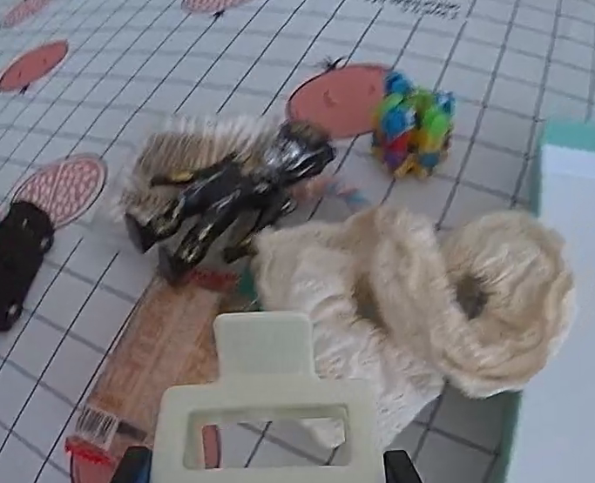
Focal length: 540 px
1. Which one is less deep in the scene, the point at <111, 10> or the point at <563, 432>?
The point at <563, 432>, it seems.
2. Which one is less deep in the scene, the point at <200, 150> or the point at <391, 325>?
The point at <391, 325>, it seems.
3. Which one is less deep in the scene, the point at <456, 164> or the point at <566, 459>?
The point at <566, 459>, it seems.
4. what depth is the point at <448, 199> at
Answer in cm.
About 24.9cm from the camera.
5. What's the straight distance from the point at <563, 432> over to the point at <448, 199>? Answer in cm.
That's roughly 11.9cm.
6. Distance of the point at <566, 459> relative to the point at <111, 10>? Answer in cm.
About 47.5cm apart.
